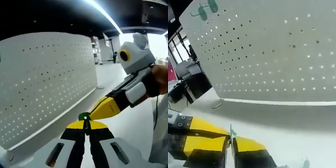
(1) Work out how far the plate located at <316, 27> is from the camera's viewpoint. (in cm)
Solution: 19.4
(2) Pick the farther one: pixel <228, 24> or pixel <263, 79>.
Solution: pixel <263, 79>
(3) Can you estimate how far pixel <311, 70> is from the plate located at <316, 27>, in cm?
Solution: 9.2
(4) Order pixel <280, 67> and pixel <259, 104> by distance to the camera: which is closest?
Solution: pixel <280, 67>
(5) Pixel <171, 82> from pixel <259, 104>, distance, in cm?
Solution: 57.8
